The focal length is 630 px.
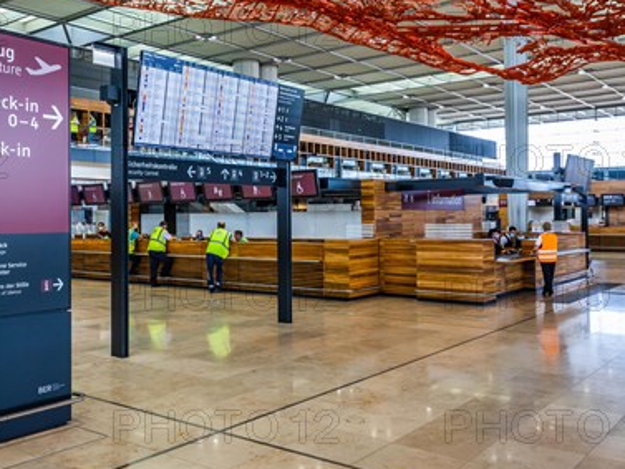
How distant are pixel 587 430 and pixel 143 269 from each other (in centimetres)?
1223

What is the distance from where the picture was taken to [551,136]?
50.0 m

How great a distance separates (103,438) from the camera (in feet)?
13.7

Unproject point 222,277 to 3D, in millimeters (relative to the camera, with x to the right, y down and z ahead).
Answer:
(-1896, 902, 13283)

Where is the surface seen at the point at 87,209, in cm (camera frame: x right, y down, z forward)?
(-862, -95, 2368)

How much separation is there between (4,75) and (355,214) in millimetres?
9733

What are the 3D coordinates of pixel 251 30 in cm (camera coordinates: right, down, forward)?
(-242, -801, 2440)

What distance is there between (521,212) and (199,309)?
11.5 metres

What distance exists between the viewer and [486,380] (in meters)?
5.79

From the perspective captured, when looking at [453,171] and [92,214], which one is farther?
[453,171]

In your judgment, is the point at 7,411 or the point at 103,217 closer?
the point at 7,411

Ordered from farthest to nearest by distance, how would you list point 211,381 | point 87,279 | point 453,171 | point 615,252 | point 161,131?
1. point 453,171
2. point 615,252
3. point 87,279
4. point 161,131
5. point 211,381

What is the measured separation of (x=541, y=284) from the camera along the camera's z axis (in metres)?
13.1

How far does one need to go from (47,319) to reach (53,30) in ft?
73.3

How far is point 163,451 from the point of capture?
3.93 m

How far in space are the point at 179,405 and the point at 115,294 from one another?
7.31 feet

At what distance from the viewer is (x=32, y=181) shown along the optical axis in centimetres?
421

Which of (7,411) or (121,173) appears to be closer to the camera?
(7,411)

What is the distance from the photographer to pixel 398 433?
4334mm

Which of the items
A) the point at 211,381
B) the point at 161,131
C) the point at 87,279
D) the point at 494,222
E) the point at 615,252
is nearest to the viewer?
the point at 211,381

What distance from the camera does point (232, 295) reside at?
12305 millimetres

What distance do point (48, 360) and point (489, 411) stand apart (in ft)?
10.5

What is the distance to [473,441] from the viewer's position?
4.17 meters
